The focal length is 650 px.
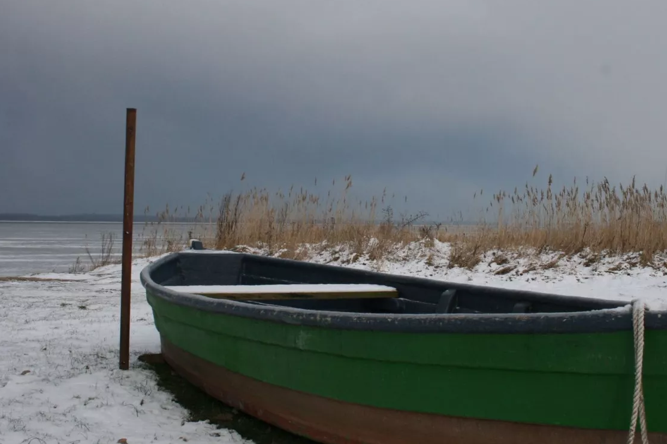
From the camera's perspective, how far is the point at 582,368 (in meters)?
2.65

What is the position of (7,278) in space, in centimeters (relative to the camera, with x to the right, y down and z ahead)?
(-634, 110, 1333)

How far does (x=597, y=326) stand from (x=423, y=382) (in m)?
0.90

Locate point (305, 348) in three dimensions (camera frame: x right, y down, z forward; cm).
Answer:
(-15, 69, 358)

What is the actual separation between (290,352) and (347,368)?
0.45m

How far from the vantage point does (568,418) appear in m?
2.75

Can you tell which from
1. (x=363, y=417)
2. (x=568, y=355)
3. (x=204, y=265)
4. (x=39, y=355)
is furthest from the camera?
(x=204, y=265)

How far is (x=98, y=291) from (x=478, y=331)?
932 cm

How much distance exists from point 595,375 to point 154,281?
4.32 meters

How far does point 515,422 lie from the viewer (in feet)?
9.45

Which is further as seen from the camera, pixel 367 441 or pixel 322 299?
pixel 322 299

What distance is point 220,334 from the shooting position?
4323 mm

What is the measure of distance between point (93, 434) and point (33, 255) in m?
20.7

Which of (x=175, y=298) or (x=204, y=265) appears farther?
(x=204, y=265)

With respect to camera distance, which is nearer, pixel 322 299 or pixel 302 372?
pixel 302 372

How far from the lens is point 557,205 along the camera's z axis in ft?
34.7

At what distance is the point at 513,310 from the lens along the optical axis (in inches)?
161

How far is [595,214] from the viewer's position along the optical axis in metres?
10.3

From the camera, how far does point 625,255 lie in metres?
9.65

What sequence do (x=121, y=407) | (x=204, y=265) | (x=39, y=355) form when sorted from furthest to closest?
(x=204, y=265)
(x=39, y=355)
(x=121, y=407)

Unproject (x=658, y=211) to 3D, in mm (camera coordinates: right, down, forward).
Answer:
(5165, -158, 10044)

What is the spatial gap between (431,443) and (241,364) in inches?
59.4

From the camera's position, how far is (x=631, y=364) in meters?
2.56
